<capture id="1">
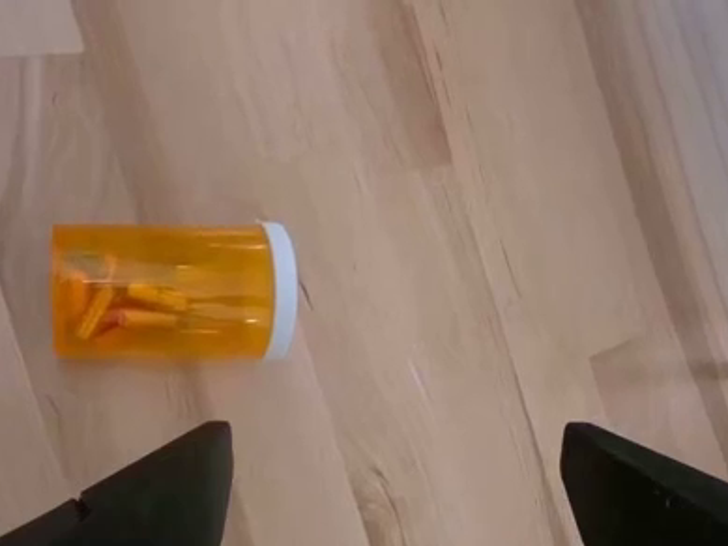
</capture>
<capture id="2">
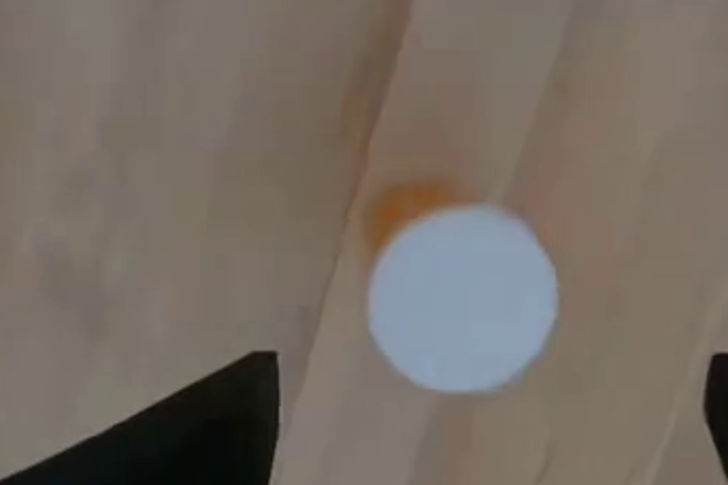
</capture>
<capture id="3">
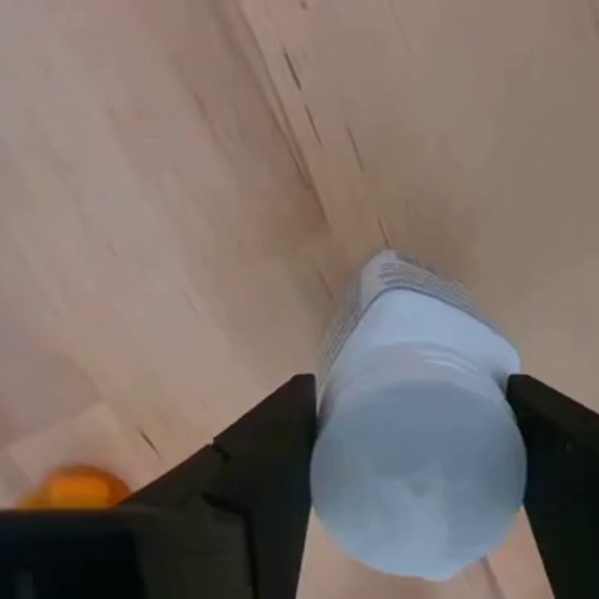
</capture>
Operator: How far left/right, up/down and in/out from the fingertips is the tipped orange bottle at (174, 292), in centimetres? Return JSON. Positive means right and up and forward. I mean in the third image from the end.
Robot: {"right_cm": -6, "up_cm": 1, "forward_cm": 8}
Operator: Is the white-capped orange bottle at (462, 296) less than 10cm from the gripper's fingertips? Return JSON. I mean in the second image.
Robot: {"answer": true}
